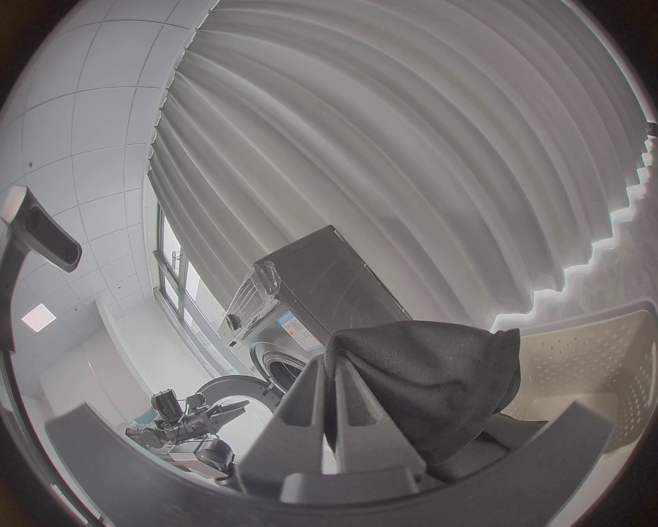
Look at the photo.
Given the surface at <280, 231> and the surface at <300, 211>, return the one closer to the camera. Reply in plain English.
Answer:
Of the surface at <280, 231> and the surface at <300, 211>, the shallower in depth is the surface at <300, 211>.
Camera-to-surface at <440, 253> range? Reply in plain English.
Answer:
Judging by eye, the surface at <440, 253> is 591 mm from the camera.
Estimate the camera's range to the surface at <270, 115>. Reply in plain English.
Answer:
The distance between the lens and the surface at <270, 115> is 664 mm.
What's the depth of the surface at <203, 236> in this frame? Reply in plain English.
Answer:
From the lens, the surface at <203, 236> is about 1114 mm away.
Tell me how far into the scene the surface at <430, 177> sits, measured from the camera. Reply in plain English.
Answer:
The distance from the camera to the surface at <430, 177> comes out to 524 mm.
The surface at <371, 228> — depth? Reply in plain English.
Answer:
From the viewpoint of this photo, the surface at <371, 228> is 698 mm away.
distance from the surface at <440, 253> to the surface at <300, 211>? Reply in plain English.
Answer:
The distance from the surface at <440, 253> to the surface at <300, 211> is 623 mm.
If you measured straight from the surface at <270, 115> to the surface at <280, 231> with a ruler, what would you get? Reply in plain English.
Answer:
The surface at <270, 115> and the surface at <280, 231> are 591 mm apart.
